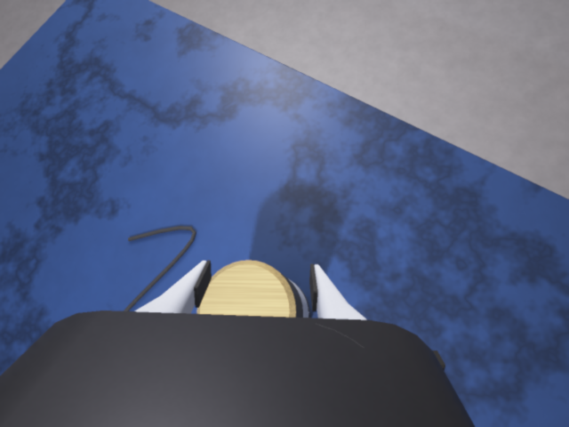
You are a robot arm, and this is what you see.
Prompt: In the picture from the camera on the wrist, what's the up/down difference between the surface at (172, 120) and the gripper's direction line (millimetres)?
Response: 40 mm up

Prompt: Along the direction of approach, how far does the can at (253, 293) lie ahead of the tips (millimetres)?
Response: 83 mm

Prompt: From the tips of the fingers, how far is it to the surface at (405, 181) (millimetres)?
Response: 266 mm

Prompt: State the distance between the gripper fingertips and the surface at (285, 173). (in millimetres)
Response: 255 mm

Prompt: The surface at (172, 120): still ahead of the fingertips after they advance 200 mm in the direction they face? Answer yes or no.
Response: yes

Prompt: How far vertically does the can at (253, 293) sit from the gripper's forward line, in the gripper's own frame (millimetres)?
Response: 63 mm down

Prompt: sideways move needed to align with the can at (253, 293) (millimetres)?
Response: 13 mm to the left

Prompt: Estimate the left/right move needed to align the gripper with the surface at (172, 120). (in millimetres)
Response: 141 mm to the left

